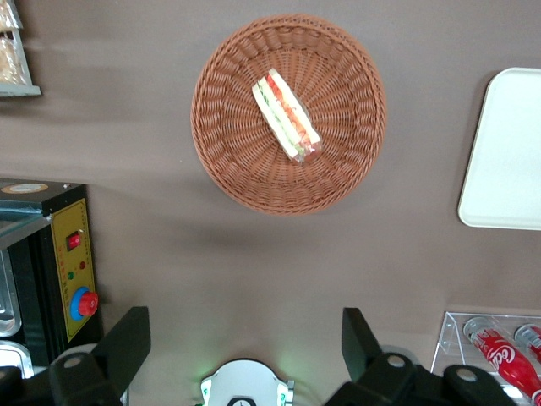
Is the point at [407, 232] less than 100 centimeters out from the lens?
yes
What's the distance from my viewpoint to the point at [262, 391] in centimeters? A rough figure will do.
Roughly 64 centimeters from the viewpoint.
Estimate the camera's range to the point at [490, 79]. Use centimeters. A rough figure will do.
That's 53 centimeters.
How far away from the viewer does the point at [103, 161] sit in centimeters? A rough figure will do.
Roughly 57 centimeters from the viewpoint.
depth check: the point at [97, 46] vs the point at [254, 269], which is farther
The point at [254, 269] sits farther back.
